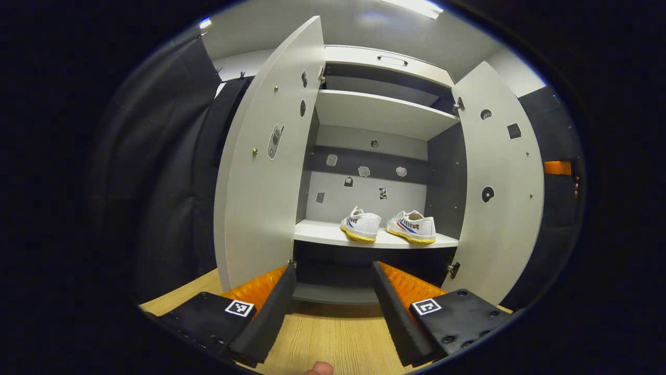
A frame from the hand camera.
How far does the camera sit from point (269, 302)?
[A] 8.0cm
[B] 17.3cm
A
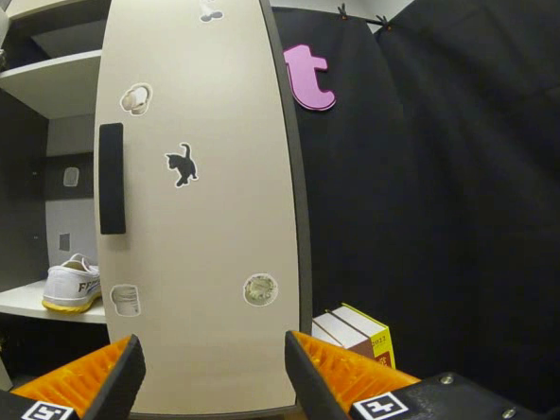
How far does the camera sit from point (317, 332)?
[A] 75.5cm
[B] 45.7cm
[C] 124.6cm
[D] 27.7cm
B
